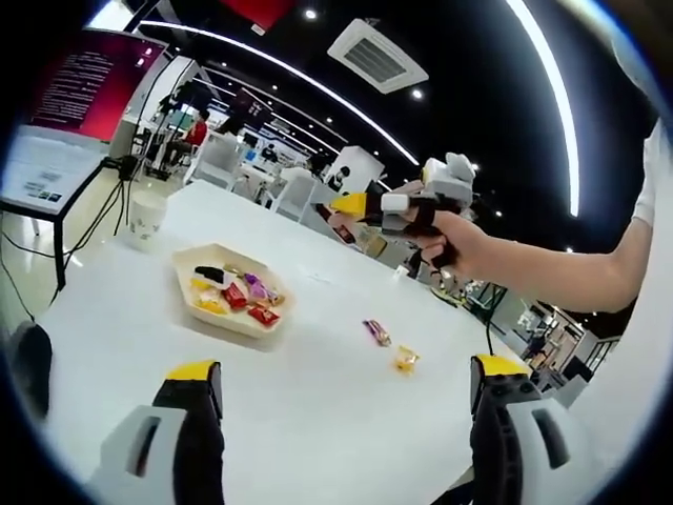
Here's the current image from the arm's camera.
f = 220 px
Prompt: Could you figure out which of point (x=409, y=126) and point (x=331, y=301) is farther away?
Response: That would be point (x=409, y=126).

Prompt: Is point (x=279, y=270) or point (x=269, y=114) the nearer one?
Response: Point (x=279, y=270).

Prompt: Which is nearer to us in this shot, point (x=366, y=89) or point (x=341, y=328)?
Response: It looks like point (x=341, y=328) is nearer.

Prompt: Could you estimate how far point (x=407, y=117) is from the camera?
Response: Point (x=407, y=117) sits about 3.23 m away.

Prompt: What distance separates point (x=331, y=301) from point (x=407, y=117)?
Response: The distance is about 3.92 m.

